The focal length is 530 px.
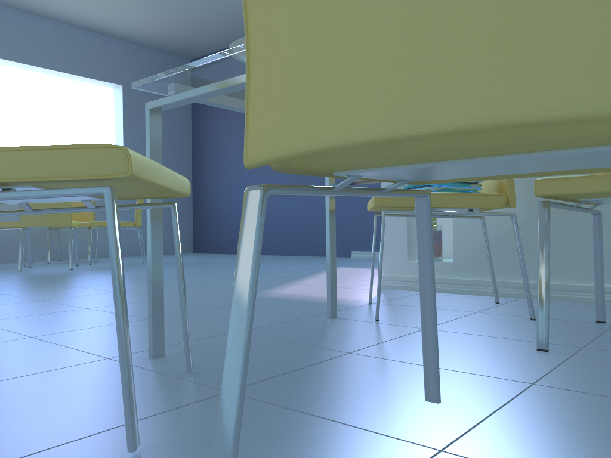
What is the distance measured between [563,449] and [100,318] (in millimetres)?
1422

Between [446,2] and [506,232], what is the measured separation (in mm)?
1848

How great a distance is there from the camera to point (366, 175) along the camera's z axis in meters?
0.55

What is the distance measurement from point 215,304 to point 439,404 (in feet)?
4.21

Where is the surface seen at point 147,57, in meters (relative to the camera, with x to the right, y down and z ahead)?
(-1.90, -2.06, 6.35)

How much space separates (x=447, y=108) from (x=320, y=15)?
0.14 m

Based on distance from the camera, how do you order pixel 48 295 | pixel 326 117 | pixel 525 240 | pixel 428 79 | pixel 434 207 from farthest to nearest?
pixel 48 295, pixel 525 240, pixel 434 207, pixel 326 117, pixel 428 79

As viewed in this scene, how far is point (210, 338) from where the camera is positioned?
1.35m

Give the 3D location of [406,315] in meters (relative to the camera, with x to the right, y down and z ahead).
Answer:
(0.31, 0.27, 1.66)

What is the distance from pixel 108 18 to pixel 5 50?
3.44 ft

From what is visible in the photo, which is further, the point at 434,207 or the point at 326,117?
the point at 434,207

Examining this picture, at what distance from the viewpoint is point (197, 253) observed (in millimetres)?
6786

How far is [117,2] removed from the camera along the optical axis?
511cm

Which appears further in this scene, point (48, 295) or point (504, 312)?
point (48, 295)

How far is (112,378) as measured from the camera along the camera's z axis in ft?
3.25

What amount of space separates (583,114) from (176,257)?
0.81 m

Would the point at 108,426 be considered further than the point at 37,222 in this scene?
No

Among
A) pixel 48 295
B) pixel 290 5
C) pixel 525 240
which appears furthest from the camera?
pixel 48 295

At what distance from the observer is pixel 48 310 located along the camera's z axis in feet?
6.20

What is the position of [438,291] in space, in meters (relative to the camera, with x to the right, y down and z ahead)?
(0.56, 0.26, 2.23)

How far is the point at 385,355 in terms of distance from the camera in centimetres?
114

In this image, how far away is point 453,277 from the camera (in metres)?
2.20

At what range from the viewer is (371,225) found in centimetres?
507
